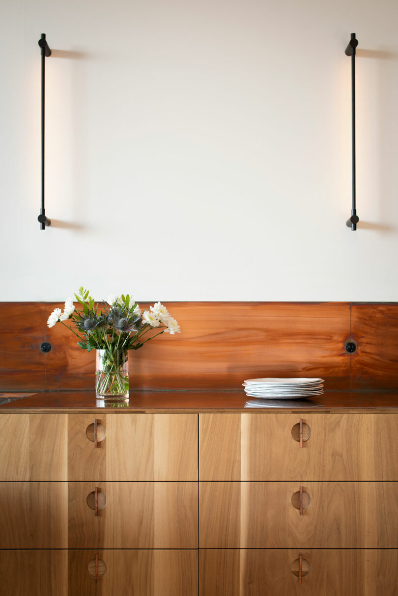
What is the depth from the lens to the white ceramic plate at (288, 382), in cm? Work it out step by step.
Edge pixels: (244, 381), (323, 381)
True size parallel to the image plane ≈ 26.5 cm
Size in pixels = 323 − 244 = 79 px
Focal length ≈ 450 px
Distance = focal length × true size ÷ size in pixels = 450 × 26.5 ÷ 79 = 150.9 cm
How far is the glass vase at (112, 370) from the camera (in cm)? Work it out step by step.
Edge pixels: (105, 349), (105, 398)
True size parallel to the image plane ≈ 16.5 cm
Size in pixels = 398 − 349 = 49 px
Distance = focal length × true size ÷ size in pixels = 450 × 16.5 ÷ 49 = 151.5 cm
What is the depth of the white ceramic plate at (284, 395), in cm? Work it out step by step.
Edge pixels: (247, 396), (323, 394)
True size parallel to the image plane ≈ 24.6 cm
Size in pixels = √((323 − 247)² + (396 − 394)²) = 76 px
Distance = focal length × true size ÷ size in pixels = 450 × 24.6 ÷ 76 = 145.7 cm
